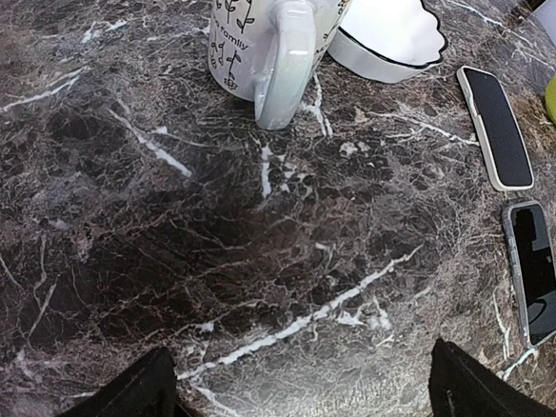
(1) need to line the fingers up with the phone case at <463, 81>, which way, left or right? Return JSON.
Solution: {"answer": "right"}
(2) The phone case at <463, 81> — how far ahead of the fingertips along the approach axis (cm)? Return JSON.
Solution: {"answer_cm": 28.2}
